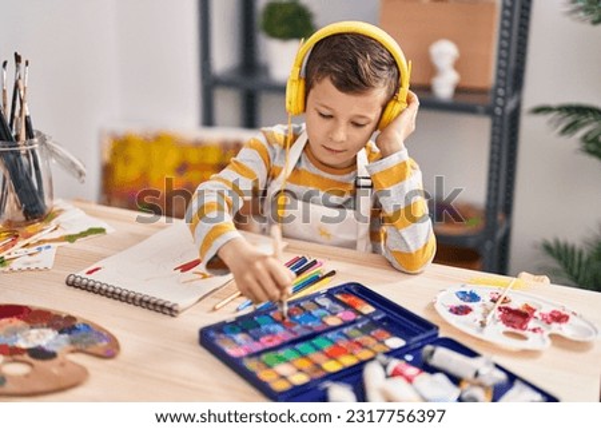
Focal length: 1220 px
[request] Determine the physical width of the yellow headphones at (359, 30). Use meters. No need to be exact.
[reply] 0.16 meters wide.
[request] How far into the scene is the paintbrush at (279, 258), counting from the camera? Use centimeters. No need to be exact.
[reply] 147 centimeters or so.
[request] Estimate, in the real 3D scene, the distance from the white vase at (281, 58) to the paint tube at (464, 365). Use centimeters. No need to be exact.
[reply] roughly 154 centimeters
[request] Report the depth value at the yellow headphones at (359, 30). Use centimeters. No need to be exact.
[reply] Roughly 163 centimeters from the viewpoint.
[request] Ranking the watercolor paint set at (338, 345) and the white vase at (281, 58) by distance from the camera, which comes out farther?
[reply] The white vase, it's more distant.
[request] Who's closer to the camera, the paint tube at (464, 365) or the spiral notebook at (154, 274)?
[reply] The paint tube is the nearer one.
